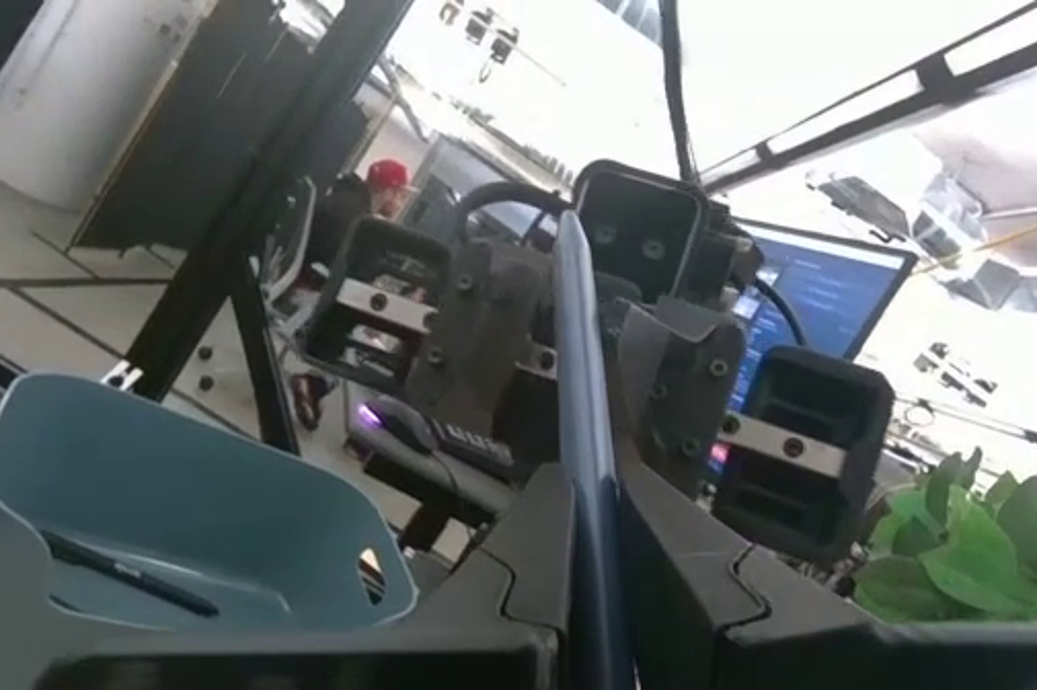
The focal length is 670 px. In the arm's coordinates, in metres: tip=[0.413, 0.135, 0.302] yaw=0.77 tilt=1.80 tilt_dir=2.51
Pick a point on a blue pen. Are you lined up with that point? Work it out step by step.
Blue pen: at (578, 444)
Where the gripper would land if lowered vertically: (591, 486)
Error right in the picture: about -0.007 m
Error up in the picture: about -0.002 m
Picture right, in the arm's axes = (cos(yaw), sin(yaw)) = (cos(0.77), sin(0.77)) = (0.718, 0.696)
Picture up, in the arm's axes = (-sin(yaw), cos(yaw)) = (-0.696, 0.718)
Move = error right * picture right + error up * picture up = -0.007 * (0.718, 0.696) + (-0.002) * (-0.696, 0.718) = (-0.004, -0.006) m
Target = tip + move = (0.413, 0.135) + (-0.004, -0.006) = (0.409, 0.129) m
Length of the move = sqrt((-0.004)^2 + (-0.006)^2) = 0.007 m
Lined up (within 0.02 m)? 0.007 < 0.02, so yes
